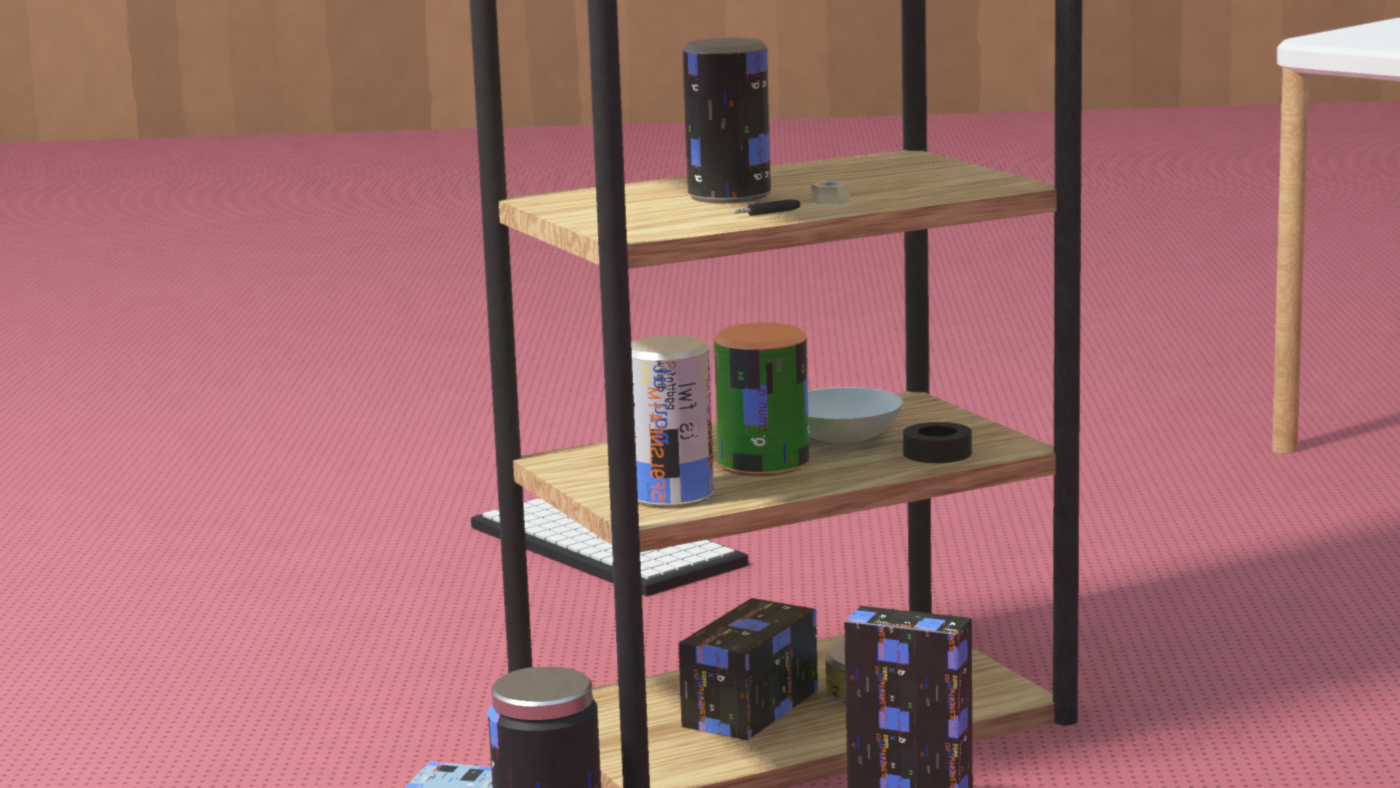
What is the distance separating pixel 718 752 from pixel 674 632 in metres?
0.326

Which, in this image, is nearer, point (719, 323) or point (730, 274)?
point (719, 323)

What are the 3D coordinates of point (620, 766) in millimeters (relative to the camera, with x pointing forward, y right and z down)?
(1959, -63, 295)

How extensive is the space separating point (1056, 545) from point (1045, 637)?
255mm

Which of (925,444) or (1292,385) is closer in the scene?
(925,444)

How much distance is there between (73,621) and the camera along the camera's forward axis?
238.1 cm

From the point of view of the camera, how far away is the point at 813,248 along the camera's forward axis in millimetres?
3963

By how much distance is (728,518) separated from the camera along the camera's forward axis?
6.150 ft

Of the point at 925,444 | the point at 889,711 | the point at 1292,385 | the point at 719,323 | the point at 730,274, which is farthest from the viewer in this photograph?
the point at 730,274

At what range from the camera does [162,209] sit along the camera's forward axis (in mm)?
4495

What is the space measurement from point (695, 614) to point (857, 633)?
0.515 meters

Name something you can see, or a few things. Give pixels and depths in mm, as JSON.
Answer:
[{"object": "plug", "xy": [769, 207], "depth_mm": 1880}, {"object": "jar", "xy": [544, 730], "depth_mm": 1785}]

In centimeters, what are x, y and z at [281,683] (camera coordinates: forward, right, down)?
(220.5, -37.3, 25.8)

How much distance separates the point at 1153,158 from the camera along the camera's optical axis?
4.661 metres

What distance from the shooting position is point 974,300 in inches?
140.52

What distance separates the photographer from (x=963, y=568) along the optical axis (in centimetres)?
244.2

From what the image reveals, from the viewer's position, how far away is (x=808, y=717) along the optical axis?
6.702 feet

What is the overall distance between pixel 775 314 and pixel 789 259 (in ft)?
1.233
